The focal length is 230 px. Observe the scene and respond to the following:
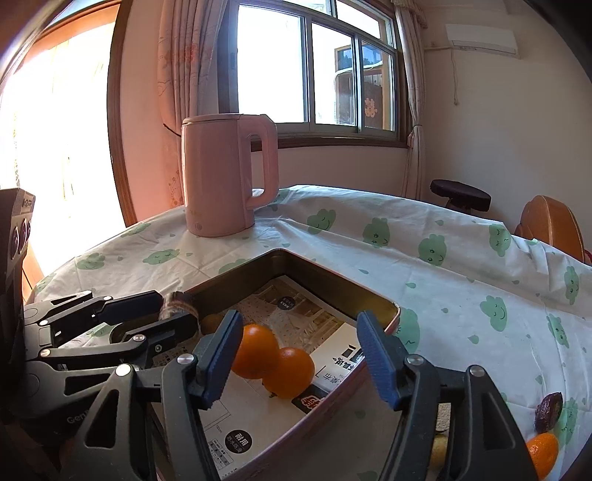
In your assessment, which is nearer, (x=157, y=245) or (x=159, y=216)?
(x=157, y=245)

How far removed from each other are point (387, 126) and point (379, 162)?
0.49 metres

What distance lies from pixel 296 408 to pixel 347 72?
199.6 cm

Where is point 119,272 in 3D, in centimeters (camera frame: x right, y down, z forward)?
(-28.7, 2.9, 28.1)

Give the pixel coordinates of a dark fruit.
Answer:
(550, 407)

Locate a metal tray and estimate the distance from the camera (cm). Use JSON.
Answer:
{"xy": [326, 276], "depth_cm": 21.5}

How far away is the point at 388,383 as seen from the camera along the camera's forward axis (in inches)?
2.74

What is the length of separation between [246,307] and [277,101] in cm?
134.3

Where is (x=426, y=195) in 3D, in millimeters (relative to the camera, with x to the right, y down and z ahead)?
(1334, -624, 2049)

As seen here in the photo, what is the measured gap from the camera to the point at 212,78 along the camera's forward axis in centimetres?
77.0

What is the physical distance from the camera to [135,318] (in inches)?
5.54

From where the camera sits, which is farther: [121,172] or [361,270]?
[121,172]

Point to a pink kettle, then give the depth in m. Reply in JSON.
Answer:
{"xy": [226, 174], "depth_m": 0.350}

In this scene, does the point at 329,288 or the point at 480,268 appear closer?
the point at 329,288

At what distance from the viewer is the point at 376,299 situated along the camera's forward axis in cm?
18.0

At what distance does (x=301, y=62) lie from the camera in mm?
1087

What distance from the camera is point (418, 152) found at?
1833 millimetres

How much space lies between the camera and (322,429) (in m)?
0.12

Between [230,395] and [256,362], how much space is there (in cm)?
5.3

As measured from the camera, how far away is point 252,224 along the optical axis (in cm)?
42.8
